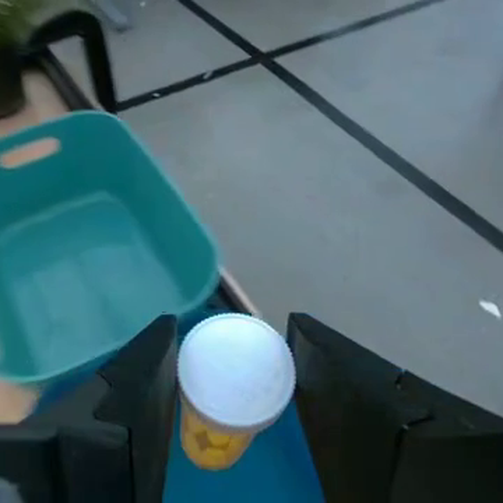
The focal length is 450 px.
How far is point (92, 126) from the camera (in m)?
0.357
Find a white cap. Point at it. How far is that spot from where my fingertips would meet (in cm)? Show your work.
Where the fingertips would meet: pixel (229, 331), depth ≈ 10.9 cm
White cap: pixel (235, 358), depth ≈ 9.7 cm
Ahead = object depth - fingertip depth = 9.7 - 10.9 = -1.2 cm
Right of the fingertips ≈ 0.0 cm
Down from the fingertips ≈ 0.4 cm
Straight-line distance = √(ahead² + right² + down²) = √((-1.2)² + 0.0² + 0.4²) = 1.3 cm
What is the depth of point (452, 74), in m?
1.971
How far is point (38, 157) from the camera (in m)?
0.370
